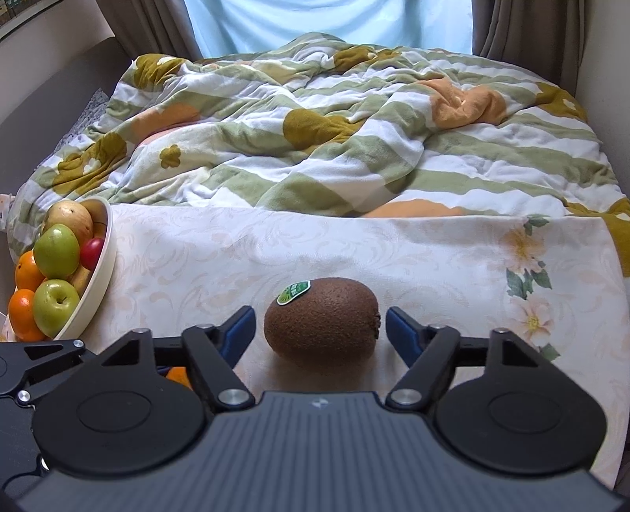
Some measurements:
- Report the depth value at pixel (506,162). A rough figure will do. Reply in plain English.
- Close to 472 millimeters.
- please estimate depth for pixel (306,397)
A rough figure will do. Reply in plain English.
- It's about 57 millimeters away.
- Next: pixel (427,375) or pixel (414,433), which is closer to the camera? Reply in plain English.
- Looks like pixel (414,433).
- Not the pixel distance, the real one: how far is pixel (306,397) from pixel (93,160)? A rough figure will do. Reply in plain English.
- ~1075 millimeters
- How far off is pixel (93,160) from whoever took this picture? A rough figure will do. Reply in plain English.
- Close to 749 millimeters.
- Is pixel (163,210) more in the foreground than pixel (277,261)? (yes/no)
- no
